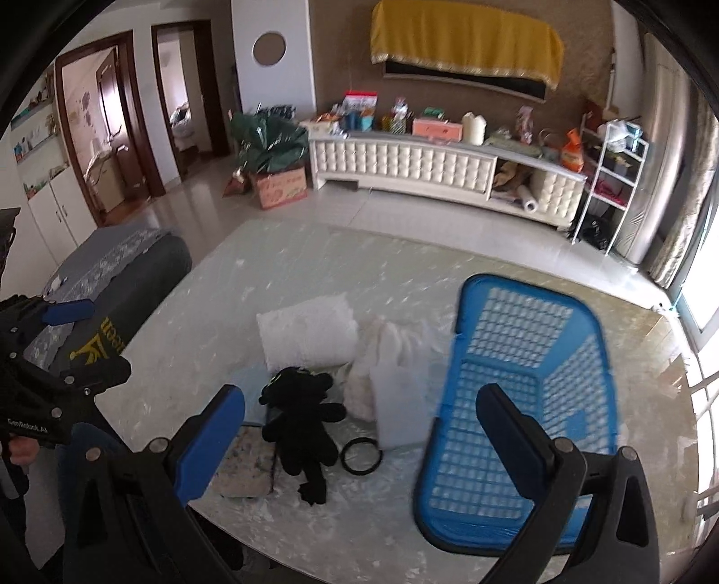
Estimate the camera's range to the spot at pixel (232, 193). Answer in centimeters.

approximately 180 centimeters

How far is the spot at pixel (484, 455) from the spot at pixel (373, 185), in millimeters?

approximately 1609 millimeters

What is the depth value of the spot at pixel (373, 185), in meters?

approximately 1.58 meters

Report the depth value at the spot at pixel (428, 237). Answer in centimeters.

approximately 130 centimeters

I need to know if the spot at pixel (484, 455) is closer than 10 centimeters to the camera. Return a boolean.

false

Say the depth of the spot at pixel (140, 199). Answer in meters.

approximately 2.11 meters

